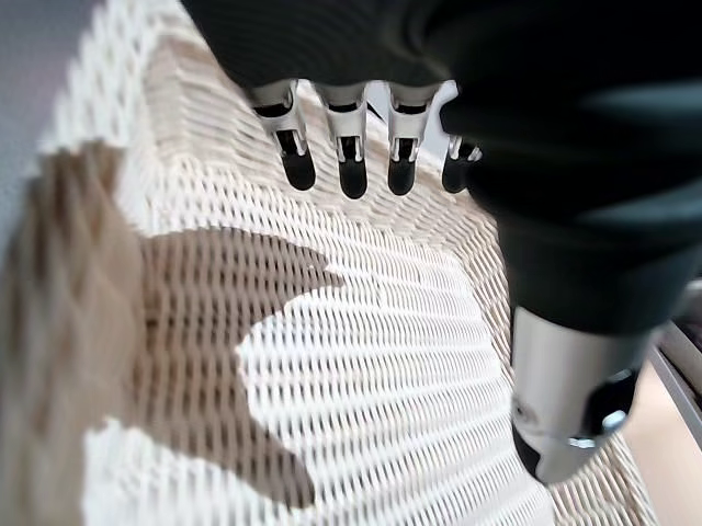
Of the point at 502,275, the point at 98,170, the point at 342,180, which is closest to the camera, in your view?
the point at 98,170

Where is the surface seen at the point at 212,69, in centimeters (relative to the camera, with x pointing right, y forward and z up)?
(-7.2, 17.0, 10.5)

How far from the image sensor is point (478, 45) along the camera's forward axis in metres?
0.049

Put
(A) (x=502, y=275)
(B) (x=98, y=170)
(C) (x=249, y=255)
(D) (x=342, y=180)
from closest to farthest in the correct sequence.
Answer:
(B) (x=98, y=170), (D) (x=342, y=180), (C) (x=249, y=255), (A) (x=502, y=275)

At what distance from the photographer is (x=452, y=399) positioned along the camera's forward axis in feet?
0.819

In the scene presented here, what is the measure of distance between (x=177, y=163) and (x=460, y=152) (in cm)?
14.5

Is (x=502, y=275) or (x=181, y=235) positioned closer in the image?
(x=181, y=235)

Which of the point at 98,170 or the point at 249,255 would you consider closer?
the point at 98,170

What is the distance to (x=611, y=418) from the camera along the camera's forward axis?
6.9cm

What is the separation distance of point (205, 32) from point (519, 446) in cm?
11.8

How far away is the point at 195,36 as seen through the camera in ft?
0.523

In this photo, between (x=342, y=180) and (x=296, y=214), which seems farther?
(x=296, y=214)

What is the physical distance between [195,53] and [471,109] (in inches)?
6.54

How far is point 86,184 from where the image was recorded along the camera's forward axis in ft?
0.378

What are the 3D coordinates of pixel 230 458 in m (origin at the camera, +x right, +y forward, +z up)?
(-0.053, 0.142, -0.072)

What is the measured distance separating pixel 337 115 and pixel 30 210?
0.317ft

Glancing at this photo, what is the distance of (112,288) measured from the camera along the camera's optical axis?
12.6 cm

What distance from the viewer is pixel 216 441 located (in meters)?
0.141

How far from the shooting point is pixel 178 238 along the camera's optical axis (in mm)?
167

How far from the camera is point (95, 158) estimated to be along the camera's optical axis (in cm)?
12.3

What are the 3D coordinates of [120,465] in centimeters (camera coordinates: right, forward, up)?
(-8.3, 11.9, -6.3)

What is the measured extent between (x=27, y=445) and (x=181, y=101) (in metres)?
0.162

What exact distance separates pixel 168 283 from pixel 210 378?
0.047 metres
